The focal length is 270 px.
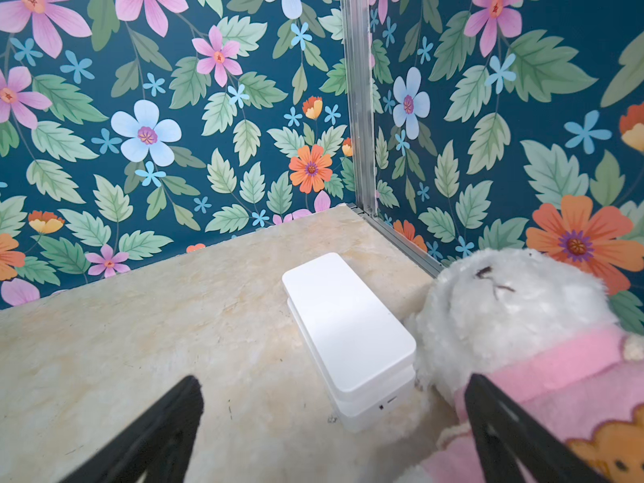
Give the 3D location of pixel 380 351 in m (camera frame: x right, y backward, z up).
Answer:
(0.044, -0.203, -0.076)

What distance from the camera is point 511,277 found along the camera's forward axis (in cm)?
15.8

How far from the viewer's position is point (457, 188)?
1.162 feet

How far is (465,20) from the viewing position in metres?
0.282

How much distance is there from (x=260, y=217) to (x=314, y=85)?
0.239 meters

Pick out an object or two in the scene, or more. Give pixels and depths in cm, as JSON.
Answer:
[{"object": "plush toy", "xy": [514, 318], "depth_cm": 15.0}, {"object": "white box", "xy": [345, 318], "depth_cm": 23.4}]

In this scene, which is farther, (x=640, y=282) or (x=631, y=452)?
(x=640, y=282)

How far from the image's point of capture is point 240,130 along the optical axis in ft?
1.470

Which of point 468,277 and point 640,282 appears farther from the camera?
point 640,282

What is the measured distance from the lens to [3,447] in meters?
0.237

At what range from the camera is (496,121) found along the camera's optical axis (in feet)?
0.933

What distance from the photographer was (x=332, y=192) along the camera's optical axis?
54.9cm

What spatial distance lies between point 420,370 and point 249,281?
25.2 centimetres

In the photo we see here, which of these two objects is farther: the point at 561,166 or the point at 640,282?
the point at 561,166

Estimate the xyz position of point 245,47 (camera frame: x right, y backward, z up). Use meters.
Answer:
(-0.115, -0.403, 0.273)

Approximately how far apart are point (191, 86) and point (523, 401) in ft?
1.620

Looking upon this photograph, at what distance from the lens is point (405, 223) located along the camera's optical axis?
17.80 inches

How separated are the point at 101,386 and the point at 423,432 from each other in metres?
0.300
